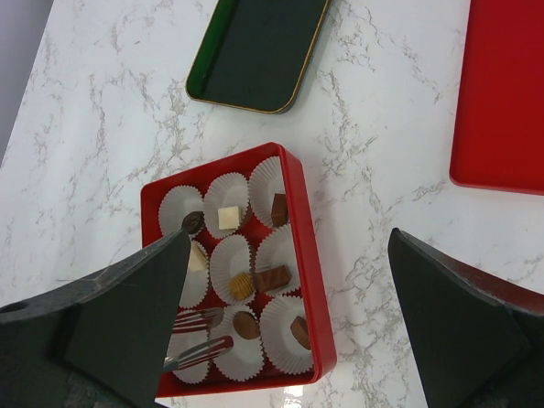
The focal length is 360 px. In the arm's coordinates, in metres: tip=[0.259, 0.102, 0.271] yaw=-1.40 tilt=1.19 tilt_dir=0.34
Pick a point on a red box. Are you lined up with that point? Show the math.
Red box: at (317, 289)
Going straight down, the gripper lands at: (384, 273)
Error right in the picture ~ -0.065 m
Error up in the picture ~ -0.016 m
Picture right, in the arm's axes = (cos(yaw), sin(yaw)) = (cos(-1.40), sin(-1.40)) = (0.170, -0.985)
Picture up, in the arm's axes = (-sin(yaw), cos(yaw)) = (0.985, 0.170)
Move = error right * picture right + error up * picture up = -0.065 * (0.170, -0.985) + (-0.016) * (0.985, 0.170) = (-0.027, 0.061) m
Target = tip + move = (0.259, 0.102) + (-0.027, 0.061) = (0.232, 0.163) m
Distance to move = sqrt((-0.027)**2 + 0.061**2) = 0.067 m
Lined up (within 0.02 m)? 0.067 >= 0.02, so no
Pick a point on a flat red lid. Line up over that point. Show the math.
Flat red lid: at (527, 88)
Going straight down, the gripper lands at: (384, 273)
Error right in the picture ~ 0.161 m
Error up in the picture ~ 0.180 m
Picture right, in the arm's axes = (cos(yaw), sin(yaw)) = (cos(-1.40), sin(-1.40)) = (0.170, -0.985)
Picture up, in the arm's axes = (-sin(yaw), cos(yaw)) = (0.985, 0.170)
Move = error right * picture right + error up * picture up = 0.161 * (0.170, -0.985) + 0.180 * (0.985, 0.170) = (0.205, -0.128) m
Target = tip + move = (0.259, 0.102) + (0.205, -0.128) = (0.464, -0.026) m
Distance to move = sqrt(0.205**2 + (-0.128)**2) = 0.242 m
Lined up to begin with (within 0.02 m)? 0.242 >= 0.02, so no
